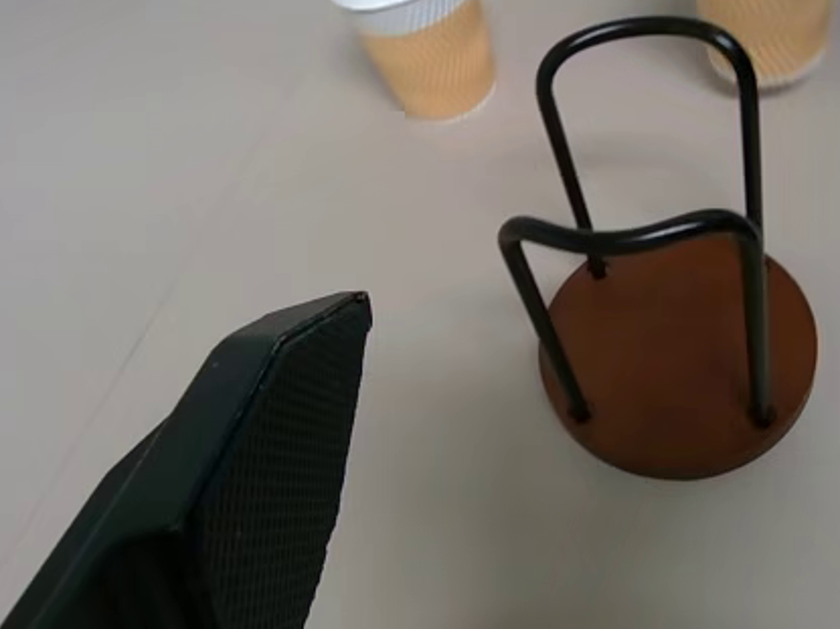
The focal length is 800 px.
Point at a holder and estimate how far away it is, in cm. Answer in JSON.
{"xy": [685, 405], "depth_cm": 26.8}
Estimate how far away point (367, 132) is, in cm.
41.2
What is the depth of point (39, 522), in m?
0.309
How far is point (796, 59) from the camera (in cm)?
35.1
